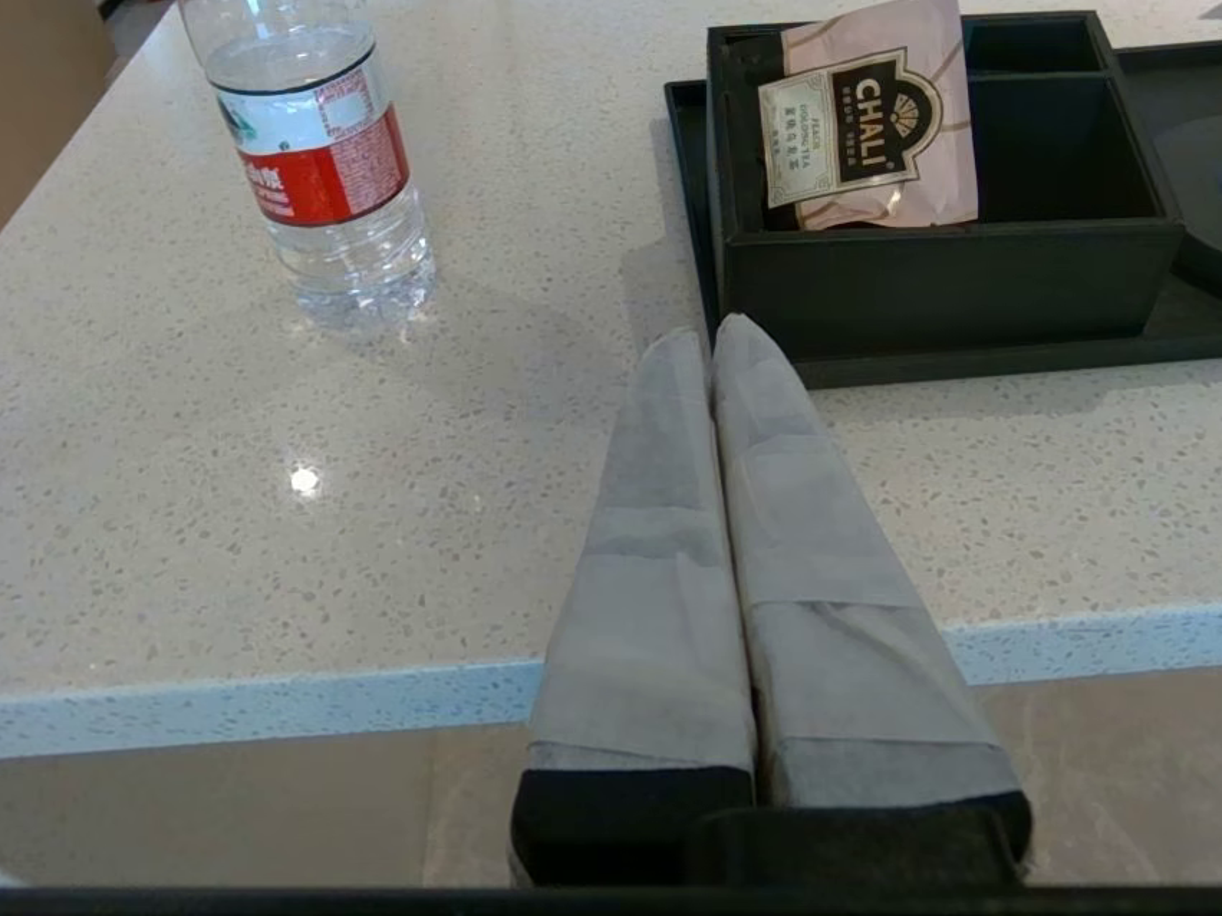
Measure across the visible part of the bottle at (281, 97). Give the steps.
Actual span: about 5.9 cm
Edge pixels: (223, 114), (382, 70)
Span in the image = sqrt((382 - 223)^2 + (114 - 70)^2) = 165 px
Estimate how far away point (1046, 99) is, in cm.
37.4
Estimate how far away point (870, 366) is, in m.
0.35
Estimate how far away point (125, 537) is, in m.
0.34
